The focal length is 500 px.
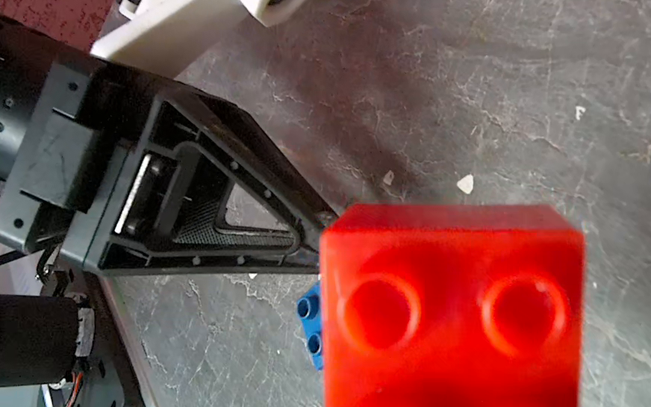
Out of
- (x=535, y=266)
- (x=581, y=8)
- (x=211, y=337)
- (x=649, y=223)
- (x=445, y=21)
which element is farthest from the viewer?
(x=211, y=337)

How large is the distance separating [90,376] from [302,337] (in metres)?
0.226

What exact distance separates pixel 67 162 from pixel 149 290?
0.817ft

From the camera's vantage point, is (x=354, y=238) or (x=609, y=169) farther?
(x=609, y=169)

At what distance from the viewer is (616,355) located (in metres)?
0.167

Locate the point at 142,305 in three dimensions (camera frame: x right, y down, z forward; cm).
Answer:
(-13.2, 7.1, 42.7)

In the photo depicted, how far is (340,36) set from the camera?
315mm

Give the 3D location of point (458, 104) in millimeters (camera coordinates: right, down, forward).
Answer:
(66, -46, 239)

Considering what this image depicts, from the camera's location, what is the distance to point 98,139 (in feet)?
0.628

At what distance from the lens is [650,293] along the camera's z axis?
0.161m

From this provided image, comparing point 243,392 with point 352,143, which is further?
point 243,392

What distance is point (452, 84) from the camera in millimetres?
244

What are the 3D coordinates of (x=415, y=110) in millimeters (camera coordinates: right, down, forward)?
(48, -45, 259)

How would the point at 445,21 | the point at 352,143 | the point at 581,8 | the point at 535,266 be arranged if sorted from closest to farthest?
the point at 535,266 < the point at 581,8 < the point at 445,21 < the point at 352,143

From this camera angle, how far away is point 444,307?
0.192ft

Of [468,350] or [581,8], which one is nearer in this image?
[468,350]

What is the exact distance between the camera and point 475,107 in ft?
0.758

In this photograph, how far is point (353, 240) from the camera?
0.062 meters

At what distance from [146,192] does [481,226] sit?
16.4 centimetres

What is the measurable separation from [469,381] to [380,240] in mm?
19

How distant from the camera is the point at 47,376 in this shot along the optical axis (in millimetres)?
437

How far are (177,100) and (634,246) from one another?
0.173 meters

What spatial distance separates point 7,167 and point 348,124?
15.3cm
